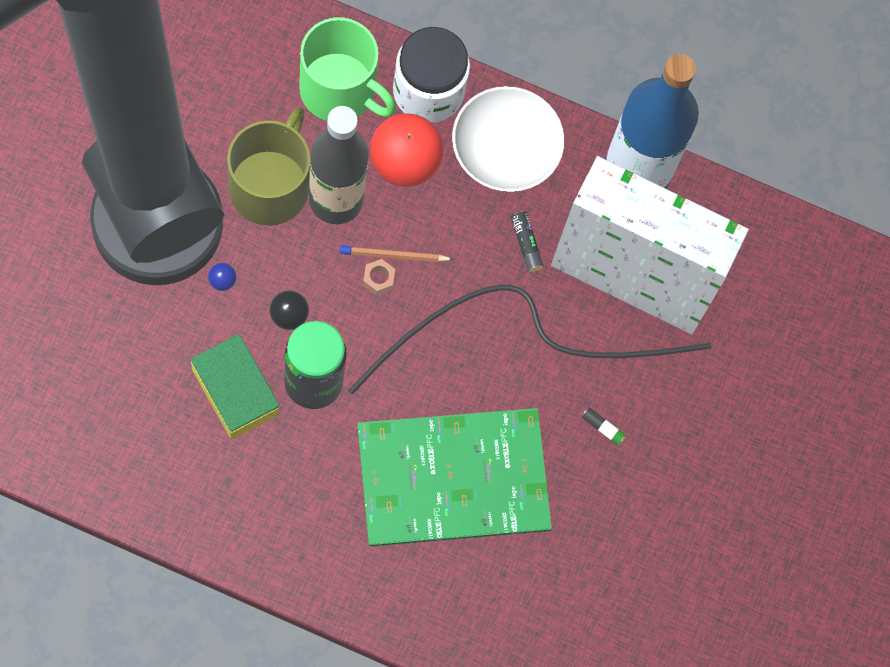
Q1. How far is point (880,48) beyond the battery located at (527,241) as seen from the camera? (Unit: feet)
A1. By about 3 ft.

Q2. please estimate depth for the sponge located at (235,386)
(Unit: feet)
A2. Around 8 ft.

Q3. Point (213,165) is how far from the camera? (Unit: feet)
A3. It's about 9 ft away.

Q4. distance camera the ball located at (222,276)
(Unit: feet)
A4. Its depth is about 8 ft.

Q5. How far away does point (356,154) sit from the point where this was shot? (Unit: feet)
A5. Point (356,154) sits about 8 ft away.

